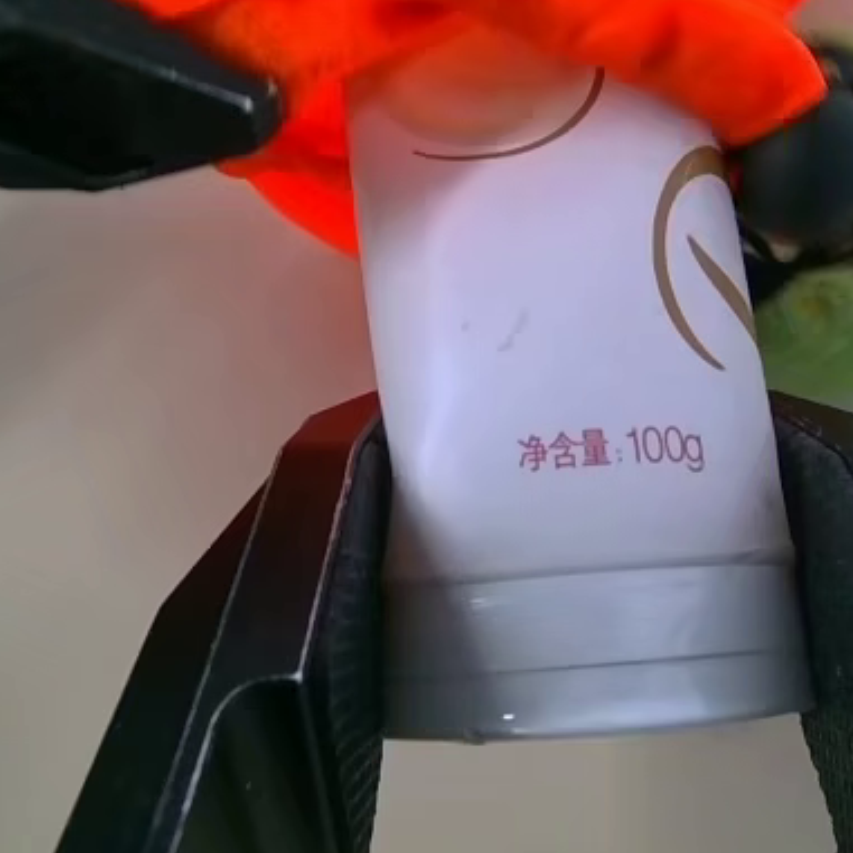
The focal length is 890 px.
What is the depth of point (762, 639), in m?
0.07
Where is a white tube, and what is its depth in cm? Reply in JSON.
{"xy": [594, 583], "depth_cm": 7.3}
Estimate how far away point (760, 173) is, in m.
0.11
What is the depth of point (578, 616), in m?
0.07
